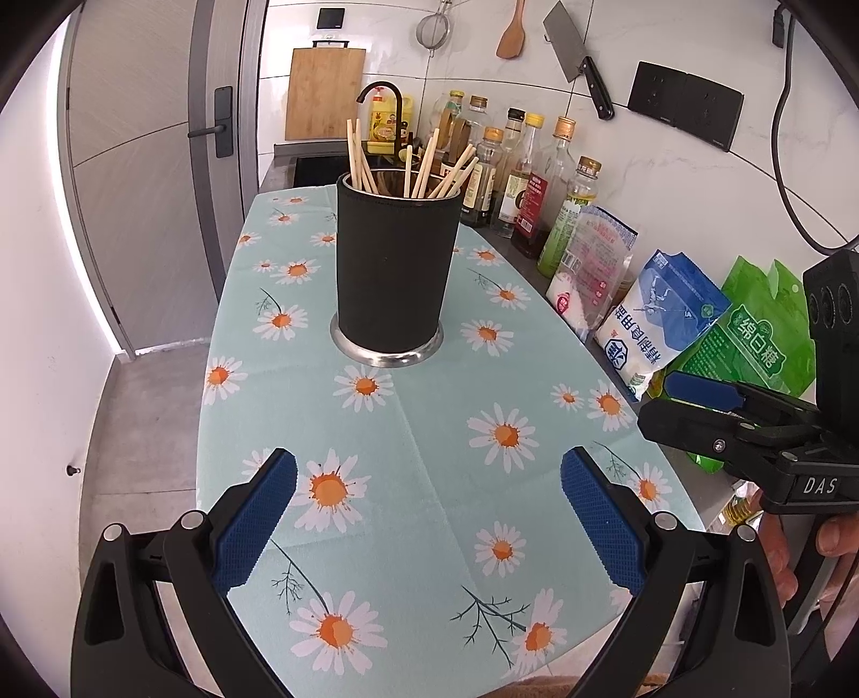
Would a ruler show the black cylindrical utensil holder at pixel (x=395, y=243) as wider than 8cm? Yes.
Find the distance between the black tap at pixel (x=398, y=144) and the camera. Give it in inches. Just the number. 37.2
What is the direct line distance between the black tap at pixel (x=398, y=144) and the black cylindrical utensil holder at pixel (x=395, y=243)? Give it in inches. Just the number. 37.6
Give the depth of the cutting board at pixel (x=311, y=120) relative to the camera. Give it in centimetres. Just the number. 87.8
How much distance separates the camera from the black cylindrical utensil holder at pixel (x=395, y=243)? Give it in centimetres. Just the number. 23.6
